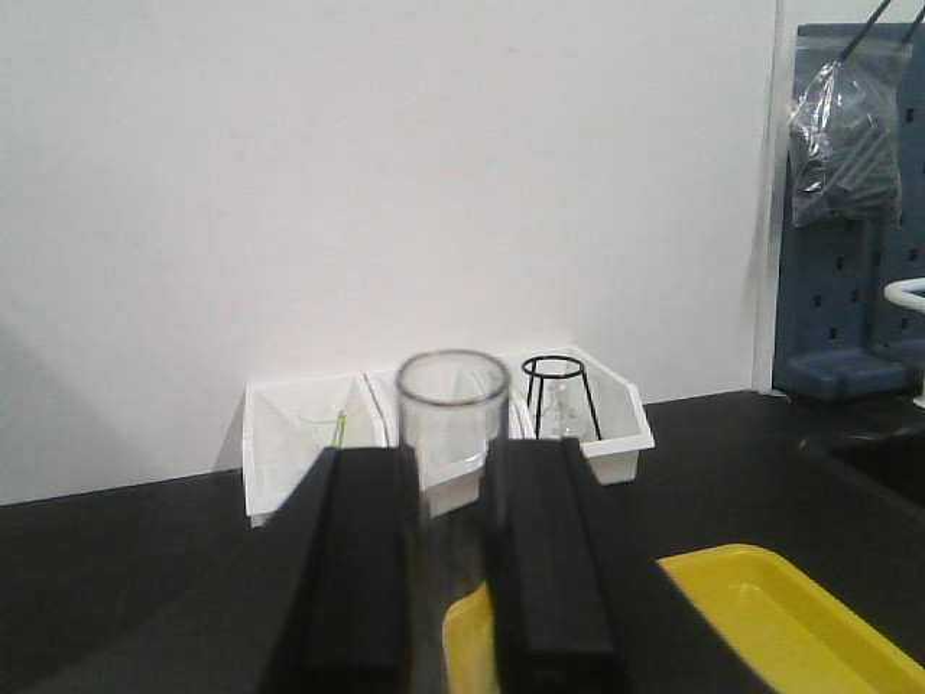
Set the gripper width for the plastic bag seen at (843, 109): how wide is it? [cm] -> 15.2 cm
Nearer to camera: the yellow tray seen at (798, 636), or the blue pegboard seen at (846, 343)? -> the yellow tray
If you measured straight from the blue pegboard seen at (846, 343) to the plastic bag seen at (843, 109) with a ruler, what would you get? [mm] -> 373 mm
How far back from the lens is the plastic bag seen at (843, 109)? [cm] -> 100.5 cm
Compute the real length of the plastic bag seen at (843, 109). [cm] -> 23.5 cm
